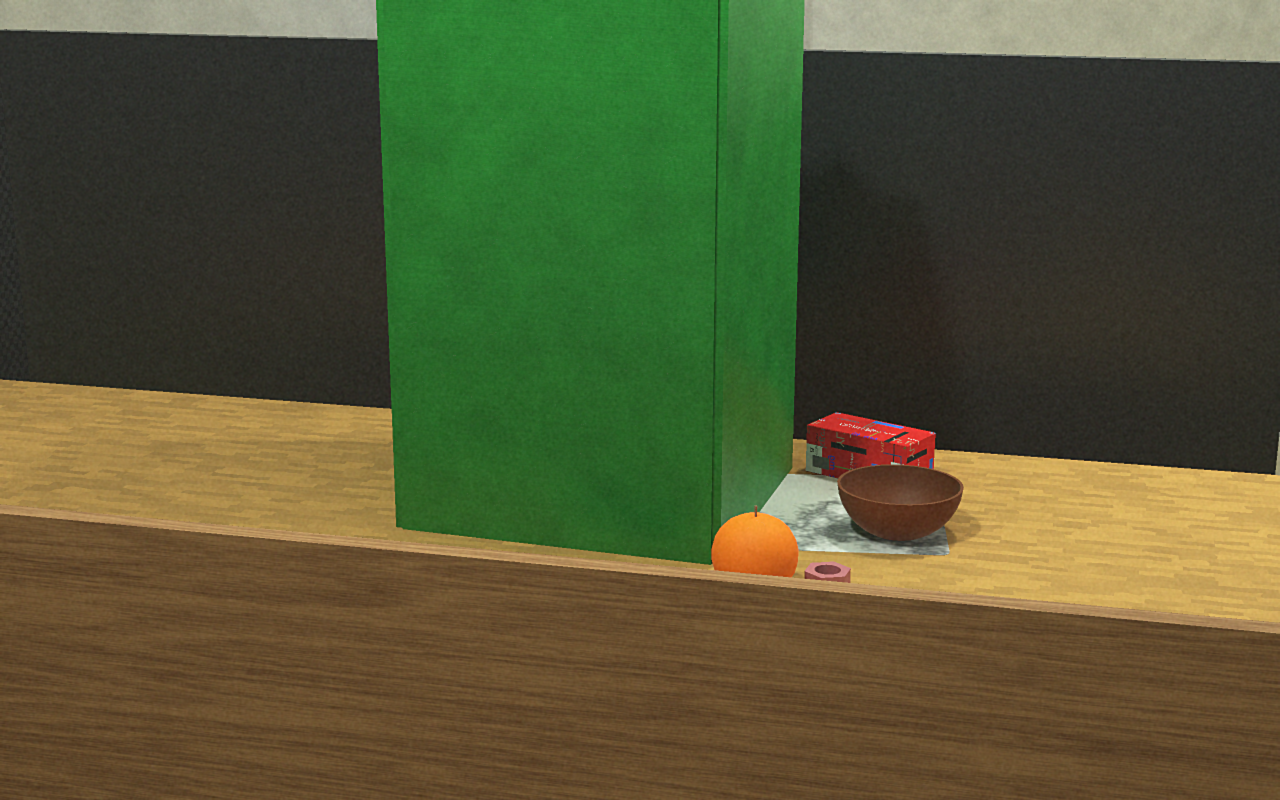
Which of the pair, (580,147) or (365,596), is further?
(580,147)

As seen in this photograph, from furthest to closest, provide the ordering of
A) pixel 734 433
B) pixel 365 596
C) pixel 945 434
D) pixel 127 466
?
pixel 945 434, pixel 127 466, pixel 734 433, pixel 365 596

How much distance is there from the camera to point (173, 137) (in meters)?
2.514

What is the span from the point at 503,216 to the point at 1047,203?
0.822 metres

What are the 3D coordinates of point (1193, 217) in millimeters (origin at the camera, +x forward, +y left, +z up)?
(2214, -672, 221)

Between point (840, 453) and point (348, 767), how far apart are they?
0.730 m

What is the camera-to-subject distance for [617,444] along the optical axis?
176.0cm

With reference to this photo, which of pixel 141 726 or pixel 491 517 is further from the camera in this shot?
pixel 491 517

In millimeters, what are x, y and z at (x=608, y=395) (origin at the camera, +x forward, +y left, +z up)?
(1749, 30, 4)

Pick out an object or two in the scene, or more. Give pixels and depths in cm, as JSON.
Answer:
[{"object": "box", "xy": [864, 445], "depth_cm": 198.0}]

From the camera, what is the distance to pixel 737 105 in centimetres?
167.6

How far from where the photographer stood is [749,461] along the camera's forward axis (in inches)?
72.63

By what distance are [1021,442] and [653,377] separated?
2.560 feet

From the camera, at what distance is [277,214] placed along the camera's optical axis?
250.8 cm

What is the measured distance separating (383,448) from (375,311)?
1.444 ft

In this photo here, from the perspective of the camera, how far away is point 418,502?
184.4cm

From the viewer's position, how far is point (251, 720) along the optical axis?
1.496 m

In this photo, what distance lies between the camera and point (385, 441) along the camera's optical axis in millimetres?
2140
